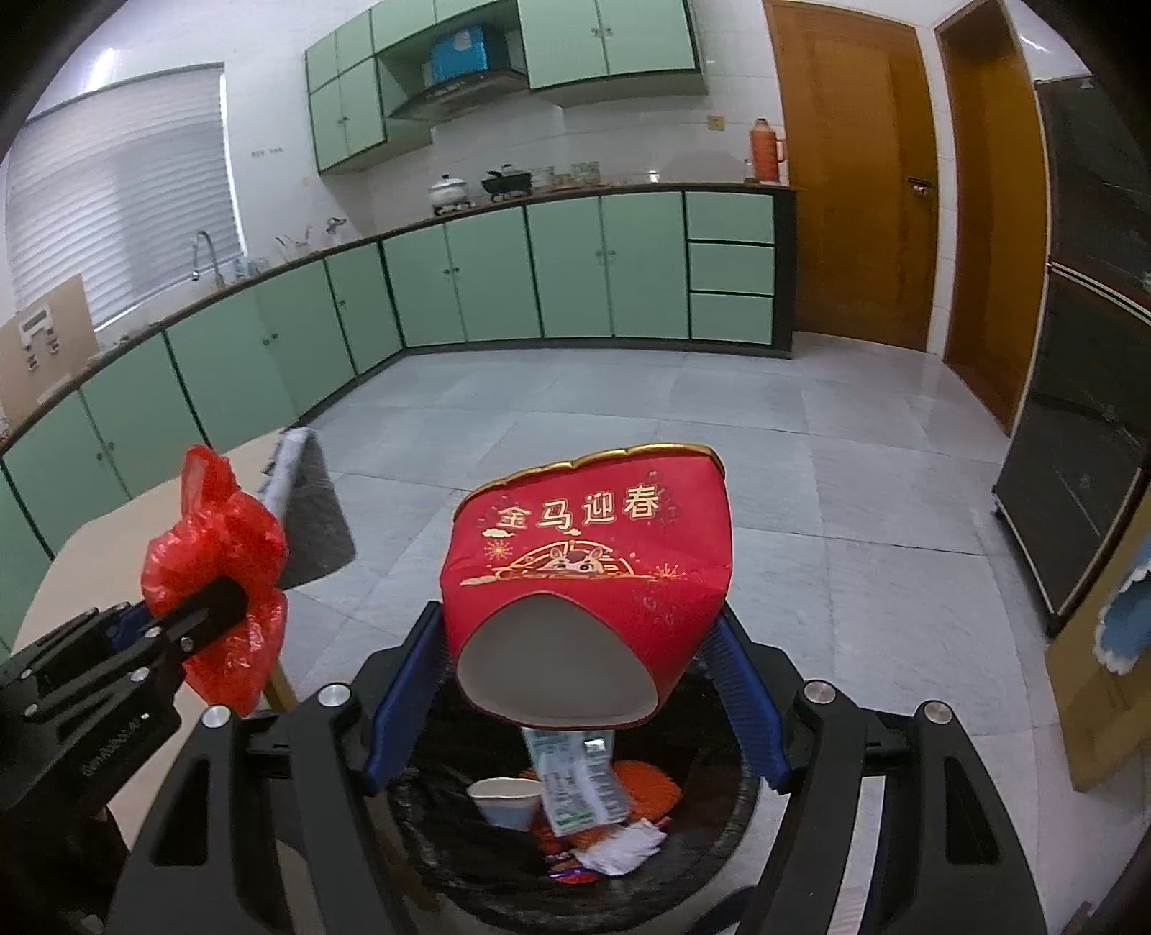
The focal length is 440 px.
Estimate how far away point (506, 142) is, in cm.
199.9
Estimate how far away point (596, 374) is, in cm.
183.4
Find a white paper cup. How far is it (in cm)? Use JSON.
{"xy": [509, 803], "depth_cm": 41.6}
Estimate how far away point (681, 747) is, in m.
0.440
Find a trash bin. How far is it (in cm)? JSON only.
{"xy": [453, 744], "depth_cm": 40.9}
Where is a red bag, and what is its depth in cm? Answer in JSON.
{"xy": [225, 534], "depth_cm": 12.7}
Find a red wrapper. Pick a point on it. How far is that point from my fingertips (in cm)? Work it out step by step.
Where the fingertips would meet: at (579, 612), depth ≈ 12.9 cm
Red wrapper: at (585, 579), depth ≈ 10.2 cm
Ahead = object depth - fingertip depth = 10.2 - 12.9 = -2.7 cm
Right of the fingertips ≈ 0.1 cm
Down from the fingertips ≈ -1.6 cm
Straight-line distance = √(ahead² + right² + down²) = √((-2.7)² + 0.1² + (-1.6)²) = 3.1 cm
